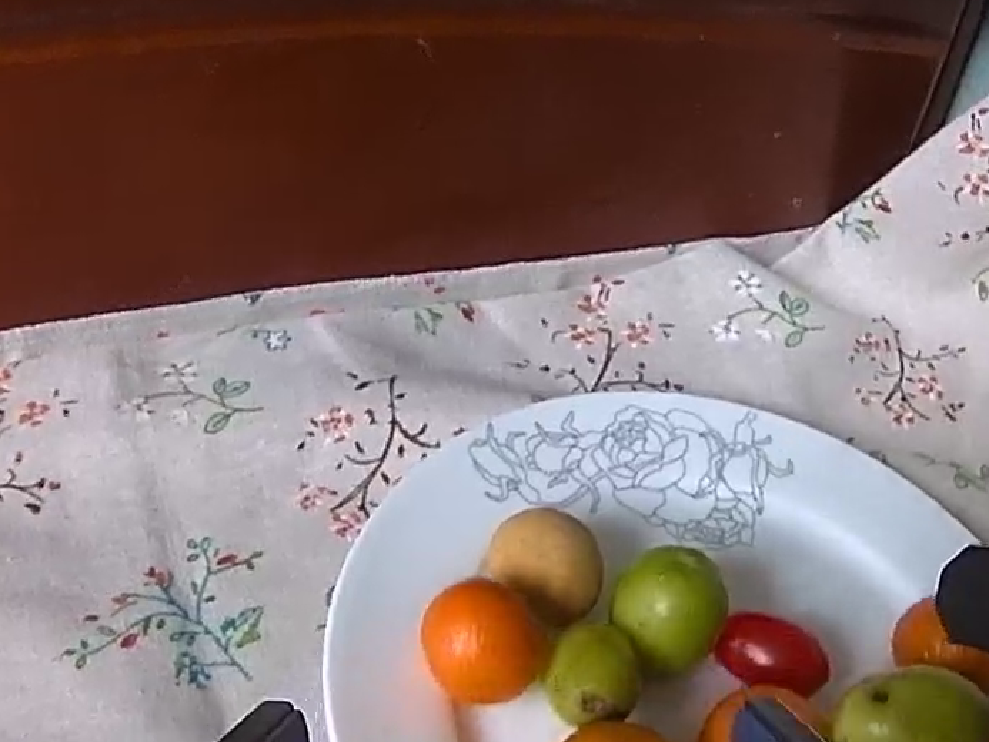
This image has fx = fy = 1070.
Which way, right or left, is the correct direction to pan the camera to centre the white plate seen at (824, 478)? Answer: right
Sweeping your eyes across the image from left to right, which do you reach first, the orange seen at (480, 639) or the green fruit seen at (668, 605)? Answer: the orange
